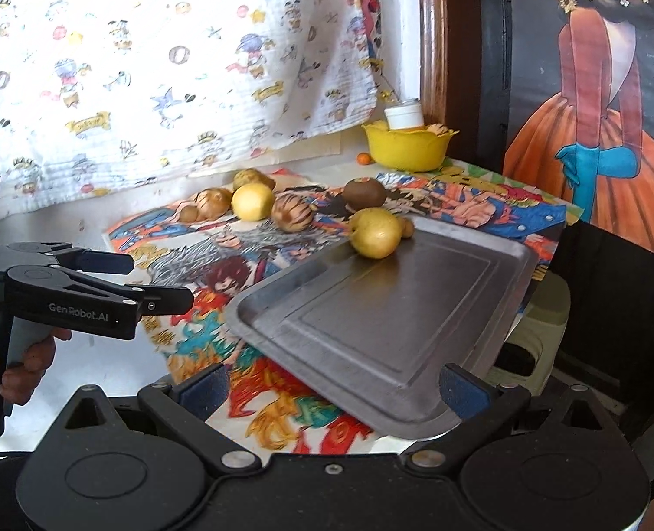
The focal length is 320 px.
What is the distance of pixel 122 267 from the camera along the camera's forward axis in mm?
258

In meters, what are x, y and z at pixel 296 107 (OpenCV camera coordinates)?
(-0.063, -0.322, 0.604)

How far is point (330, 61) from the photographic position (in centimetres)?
59.7

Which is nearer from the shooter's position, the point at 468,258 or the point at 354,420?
the point at 354,420

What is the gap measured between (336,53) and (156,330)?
642mm

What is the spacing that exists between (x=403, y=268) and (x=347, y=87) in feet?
1.647

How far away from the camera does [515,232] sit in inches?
15.68

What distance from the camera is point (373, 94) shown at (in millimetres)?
678

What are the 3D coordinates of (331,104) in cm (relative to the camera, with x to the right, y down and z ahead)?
(0.9, -34.8, 63.9)

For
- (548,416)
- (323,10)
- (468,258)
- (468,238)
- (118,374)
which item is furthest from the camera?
(323,10)

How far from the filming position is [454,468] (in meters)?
0.051

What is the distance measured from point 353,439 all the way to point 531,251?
29.8 cm

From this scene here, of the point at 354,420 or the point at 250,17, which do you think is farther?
the point at 250,17

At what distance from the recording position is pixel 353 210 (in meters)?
0.493

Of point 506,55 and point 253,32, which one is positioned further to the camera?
point 506,55

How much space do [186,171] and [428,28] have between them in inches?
26.74

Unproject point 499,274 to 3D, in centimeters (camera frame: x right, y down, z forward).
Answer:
(18.5, 0.7, 31.3)

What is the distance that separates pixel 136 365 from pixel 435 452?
0.790ft

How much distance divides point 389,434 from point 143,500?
14.7 centimetres

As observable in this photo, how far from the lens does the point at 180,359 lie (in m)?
0.226

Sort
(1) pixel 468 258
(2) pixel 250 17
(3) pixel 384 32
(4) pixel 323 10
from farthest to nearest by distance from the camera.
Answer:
(3) pixel 384 32 > (4) pixel 323 10 > (2) pixel 250 17 > (1) pixel 468 258

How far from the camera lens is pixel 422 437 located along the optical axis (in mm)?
152

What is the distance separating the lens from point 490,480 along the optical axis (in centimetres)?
4.3
